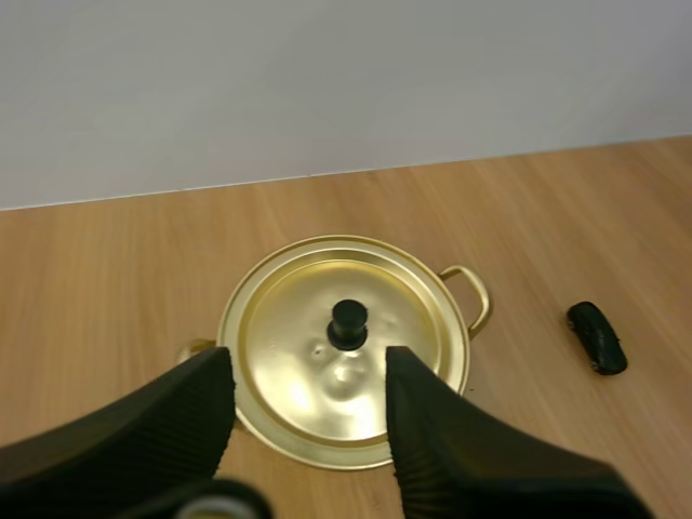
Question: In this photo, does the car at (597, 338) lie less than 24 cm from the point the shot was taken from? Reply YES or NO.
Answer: NO.

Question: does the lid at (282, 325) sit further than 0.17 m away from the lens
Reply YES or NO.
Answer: YES.

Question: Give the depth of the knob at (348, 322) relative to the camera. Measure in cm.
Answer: 26.4

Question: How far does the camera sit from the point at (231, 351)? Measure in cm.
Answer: 27.3

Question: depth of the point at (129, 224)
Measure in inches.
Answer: 16.2

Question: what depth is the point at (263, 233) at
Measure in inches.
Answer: 16.6

